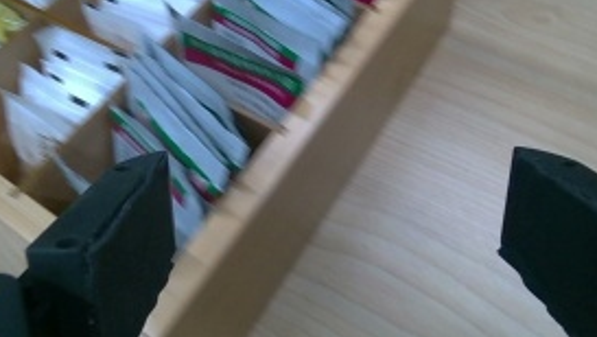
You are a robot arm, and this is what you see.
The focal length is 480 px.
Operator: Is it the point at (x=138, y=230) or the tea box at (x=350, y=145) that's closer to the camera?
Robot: point at (x=138, y=230)
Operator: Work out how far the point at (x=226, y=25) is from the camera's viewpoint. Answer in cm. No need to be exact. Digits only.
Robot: 21
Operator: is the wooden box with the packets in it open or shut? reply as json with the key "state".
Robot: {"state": "open"}
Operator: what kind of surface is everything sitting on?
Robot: it's a light surface with a wood grain look.
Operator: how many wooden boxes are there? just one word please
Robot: one
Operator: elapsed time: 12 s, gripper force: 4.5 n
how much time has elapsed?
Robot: 12 s
